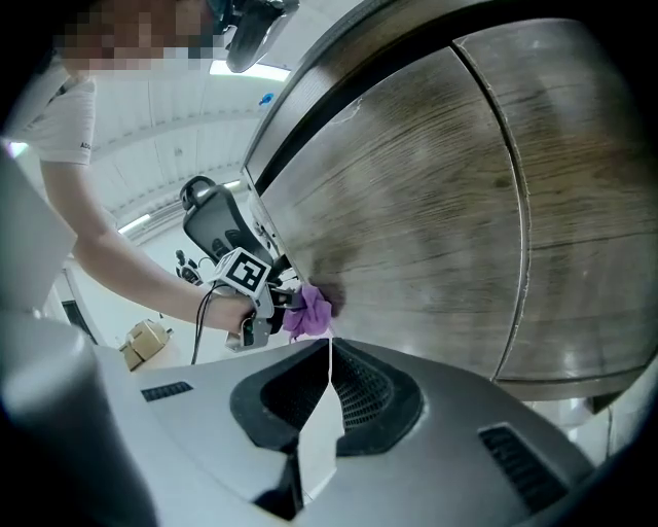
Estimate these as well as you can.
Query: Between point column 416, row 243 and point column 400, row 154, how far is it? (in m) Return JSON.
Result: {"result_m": 0.094}
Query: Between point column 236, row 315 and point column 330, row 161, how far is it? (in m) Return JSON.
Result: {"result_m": 0.259}
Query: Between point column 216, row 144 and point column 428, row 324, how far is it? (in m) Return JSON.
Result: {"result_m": 3.847}
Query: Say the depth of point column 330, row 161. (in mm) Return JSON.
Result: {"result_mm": 172}
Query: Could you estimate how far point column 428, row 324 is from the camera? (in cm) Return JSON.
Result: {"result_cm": 20.2}
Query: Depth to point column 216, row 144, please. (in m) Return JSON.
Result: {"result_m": 2.141}
